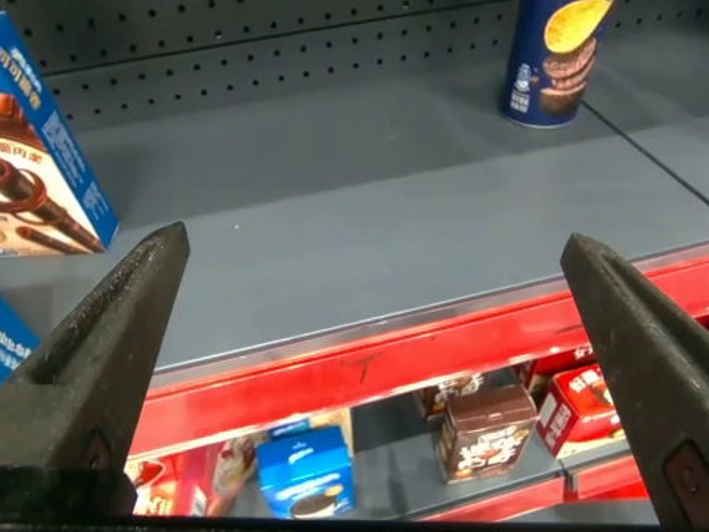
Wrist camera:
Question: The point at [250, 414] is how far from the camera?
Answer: 0.260 m

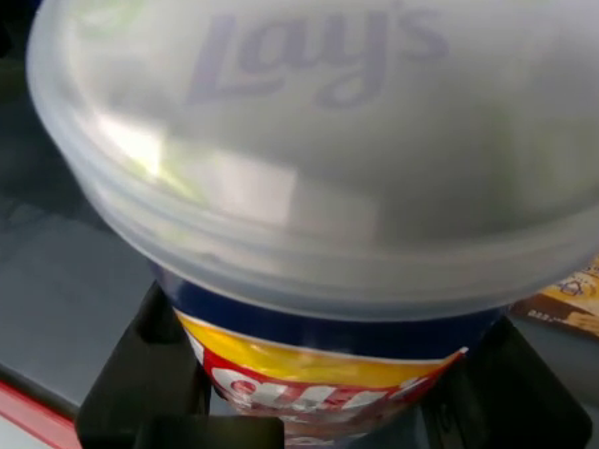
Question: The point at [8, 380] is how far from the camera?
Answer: 0.292 m

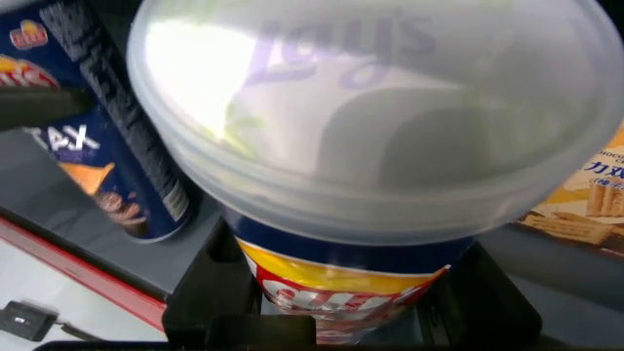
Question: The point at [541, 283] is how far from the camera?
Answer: 0.221 m

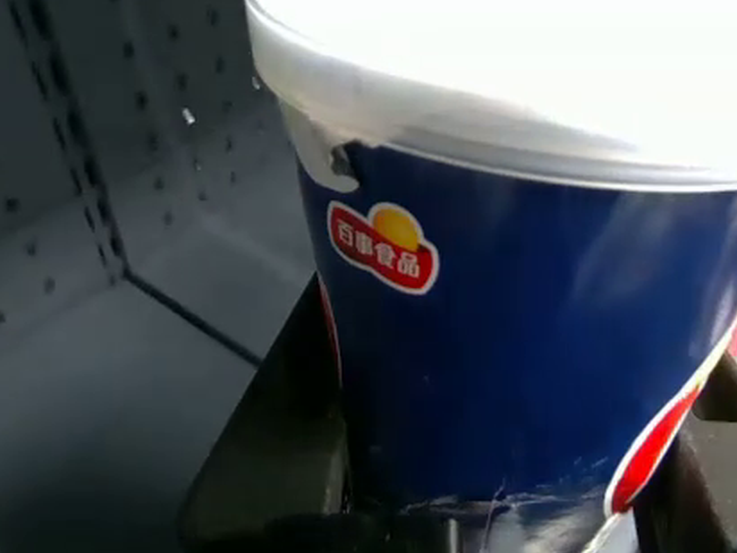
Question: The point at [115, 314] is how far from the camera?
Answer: 0.299 m

